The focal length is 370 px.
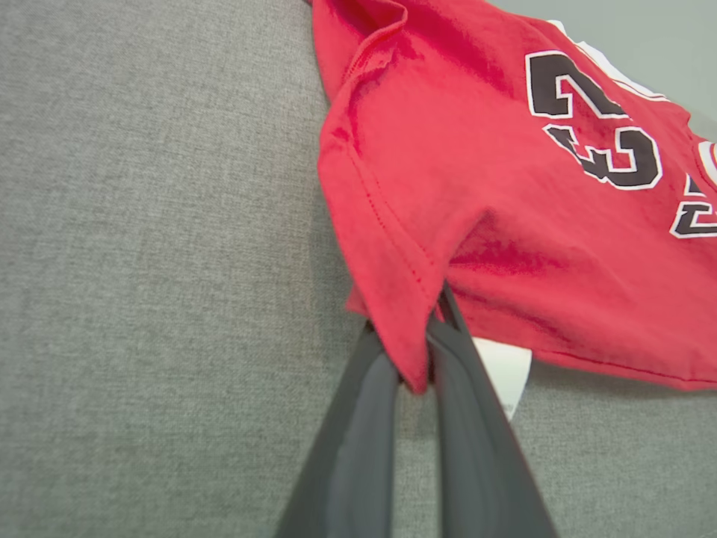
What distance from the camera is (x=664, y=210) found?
202mm

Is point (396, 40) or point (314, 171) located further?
point (396, 40)

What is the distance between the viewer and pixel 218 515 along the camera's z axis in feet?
0.346

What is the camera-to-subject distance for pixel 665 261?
0.610 ft

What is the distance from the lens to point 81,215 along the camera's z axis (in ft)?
0.414

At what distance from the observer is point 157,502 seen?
0.339 ft

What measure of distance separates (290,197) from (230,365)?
0.222ft

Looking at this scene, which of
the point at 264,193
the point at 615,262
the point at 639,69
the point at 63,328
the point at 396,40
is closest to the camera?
the point at 63,328

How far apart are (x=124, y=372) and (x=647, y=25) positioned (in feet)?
3.322

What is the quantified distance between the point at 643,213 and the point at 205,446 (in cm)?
25.1

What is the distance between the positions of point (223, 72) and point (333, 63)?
2.14 inches

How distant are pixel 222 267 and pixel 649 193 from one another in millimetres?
244

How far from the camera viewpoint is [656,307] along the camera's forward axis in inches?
6.41

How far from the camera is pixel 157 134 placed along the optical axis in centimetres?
14.6

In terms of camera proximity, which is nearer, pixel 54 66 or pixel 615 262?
pixel 54 66

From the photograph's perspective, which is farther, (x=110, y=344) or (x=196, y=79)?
(x=196, y=79)

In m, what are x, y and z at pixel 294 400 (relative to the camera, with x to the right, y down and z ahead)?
(-0.020, 0.042, 0.121)

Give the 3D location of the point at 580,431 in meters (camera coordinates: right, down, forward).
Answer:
(0.096, 0.071, 0.149)

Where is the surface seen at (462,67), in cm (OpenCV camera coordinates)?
(6.5, -12.6, 21.6)

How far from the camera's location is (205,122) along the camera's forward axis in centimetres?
15.5

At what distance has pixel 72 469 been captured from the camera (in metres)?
0.101

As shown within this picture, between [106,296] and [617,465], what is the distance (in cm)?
21.0

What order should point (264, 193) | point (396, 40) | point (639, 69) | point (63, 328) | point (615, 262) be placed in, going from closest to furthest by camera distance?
point (63, 328) → point (264, 193) → point (615, 262) → point (396, 40) → point (639, 69)
